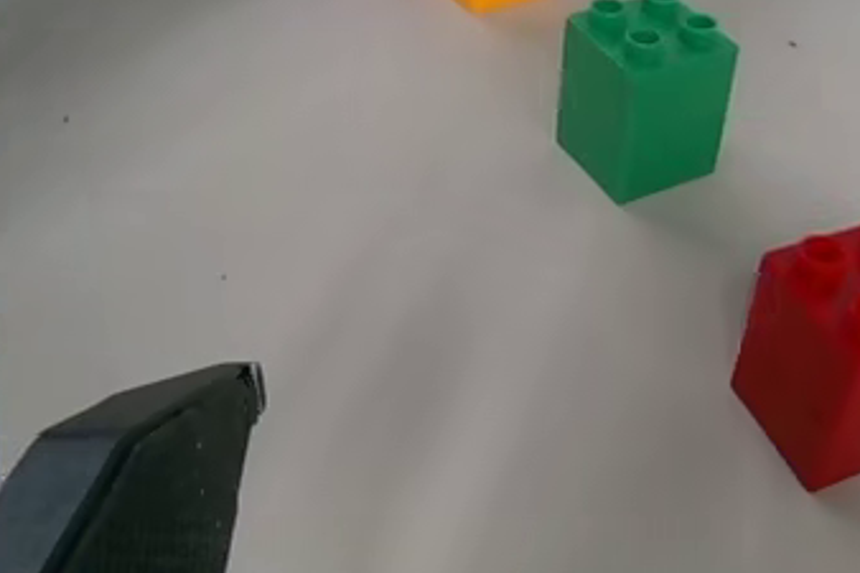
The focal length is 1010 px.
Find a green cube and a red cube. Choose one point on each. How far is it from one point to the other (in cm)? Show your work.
Green cube: pixel (647, 64), depth: about 23.7 cm
Red cube: pixel (858, 319), depth: about 17.4 cm
Offset across the image: about 6.7 cm
Depth offset = 23.7 - 17.4 = 6.3 cm
Distance = sqrt(offset across the image^2 + depth offset^2) = sqrt(6.7^2 + 6.3^2) = 9.2 cm
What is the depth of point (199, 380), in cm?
8.8
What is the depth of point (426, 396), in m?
0.21
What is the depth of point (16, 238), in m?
0.24
